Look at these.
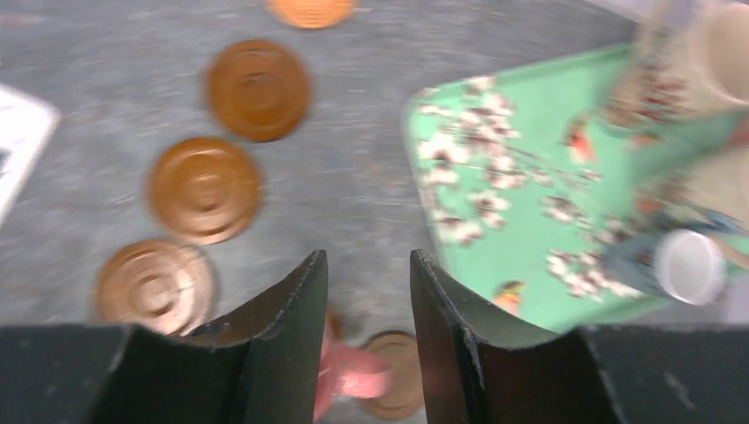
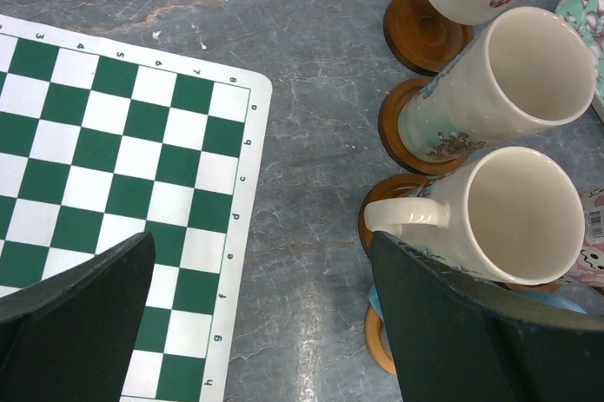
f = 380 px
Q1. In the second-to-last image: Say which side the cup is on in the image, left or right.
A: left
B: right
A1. B

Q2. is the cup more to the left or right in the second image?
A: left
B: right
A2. B

